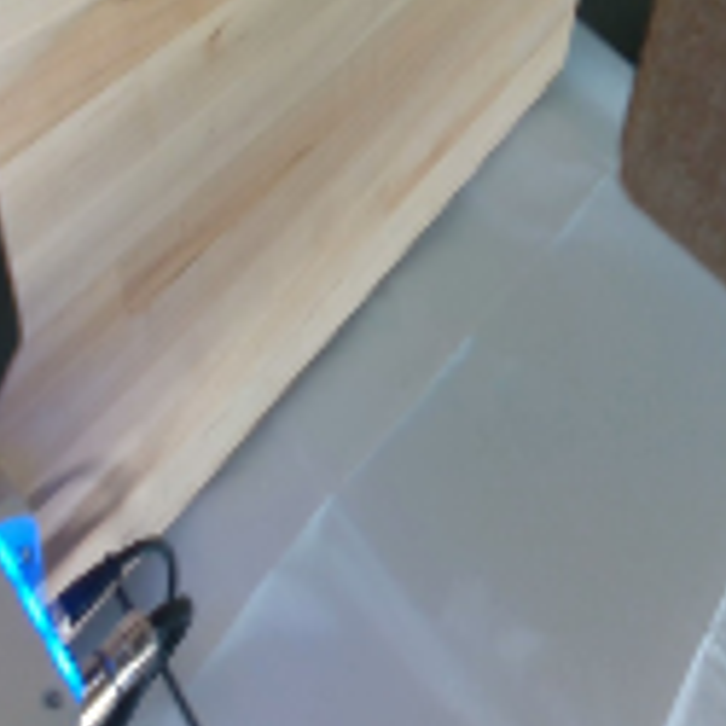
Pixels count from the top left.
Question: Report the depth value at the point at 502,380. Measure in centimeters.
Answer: 58.6

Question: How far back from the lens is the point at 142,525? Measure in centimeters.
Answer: 48.0

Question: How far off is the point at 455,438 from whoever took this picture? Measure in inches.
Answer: 22.1

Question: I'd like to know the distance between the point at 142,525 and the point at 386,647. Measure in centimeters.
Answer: 17.4

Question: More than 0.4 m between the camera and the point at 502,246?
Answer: Yes.

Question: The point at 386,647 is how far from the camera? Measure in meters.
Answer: 0.483

